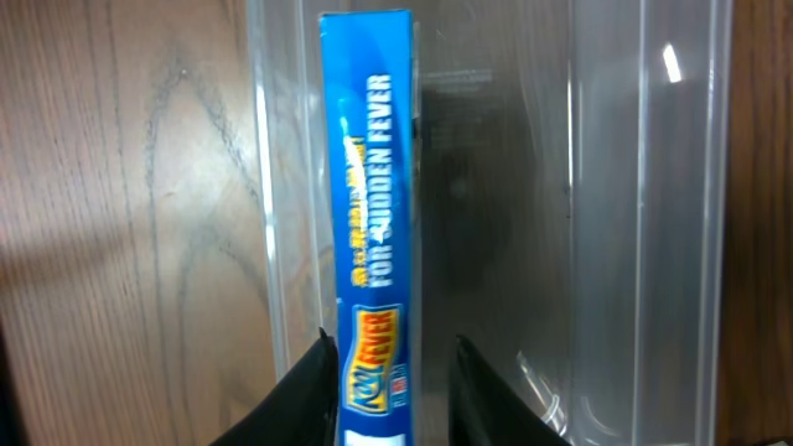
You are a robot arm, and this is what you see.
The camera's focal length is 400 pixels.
The left/right gap between the gripper fingers and the container located at x=574, y=88 measures 9.0 cm to the right.
To be level with the container located at x=574, y=88, the gripper must still advance 14.0 cm.
